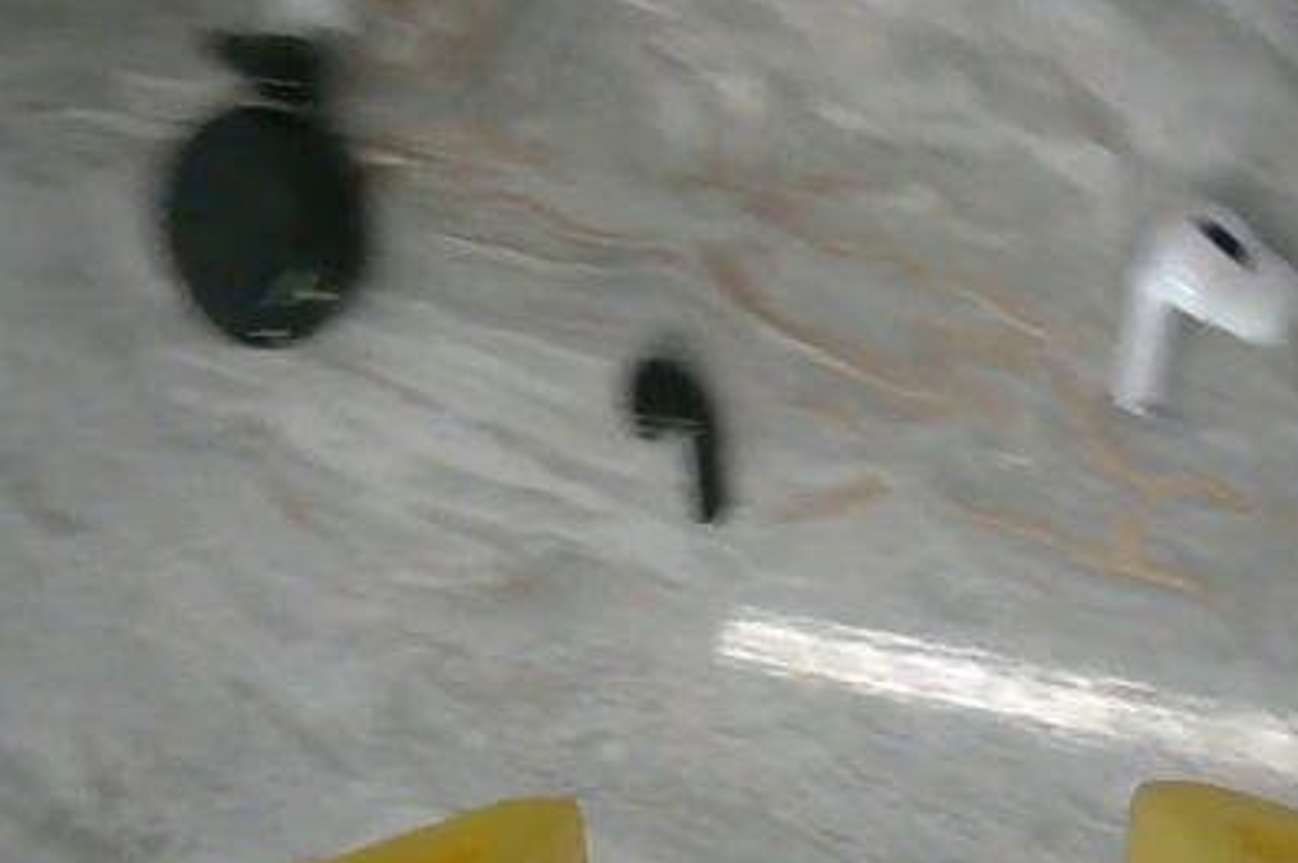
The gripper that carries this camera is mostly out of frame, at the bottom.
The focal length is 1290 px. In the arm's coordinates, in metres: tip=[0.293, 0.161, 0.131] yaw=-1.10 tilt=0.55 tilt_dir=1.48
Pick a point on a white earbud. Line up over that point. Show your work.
White earbud: pixel (1204, 268)
Where the gripper would land: (1205, 481)
Gap right in the picture ≈ 0.000 m
Gap up in the picture ≈ 0.033 m
Picture right, in the arm's axes = (cos(yaw), sin(yaw)) = (cos(-1.10), sin(-1.10)) = (0.454, -0.891)
Picture up, in the arm's axes = (-sin(yaw), cos(yaw)) = (0.891, 0.454)
Move = gap right × picture right + gap up × picture up = 0.000 × (0.454, -0.891) + 0.033 × (0.891, 0.454) = (0.029, 0.015) m
Target = tip + move = (0.293, 0.161) + (0.029, 0.015) = (0.322, 0.176) m
Length of the move = √(0.029² + 0.015²) = 0.033 m
Lined up already (within 0.02 m)? 0.033 ≥ 0.02, so no
